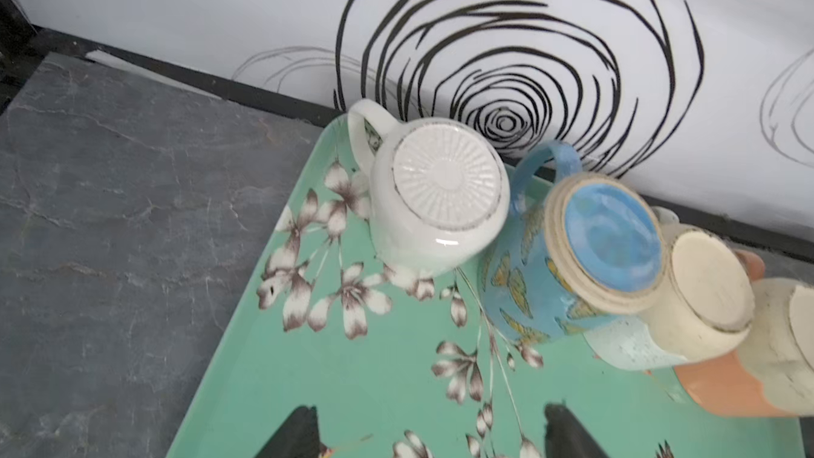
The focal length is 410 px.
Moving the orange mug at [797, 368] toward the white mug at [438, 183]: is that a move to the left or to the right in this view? left
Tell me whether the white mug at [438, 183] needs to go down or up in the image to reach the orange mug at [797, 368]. down
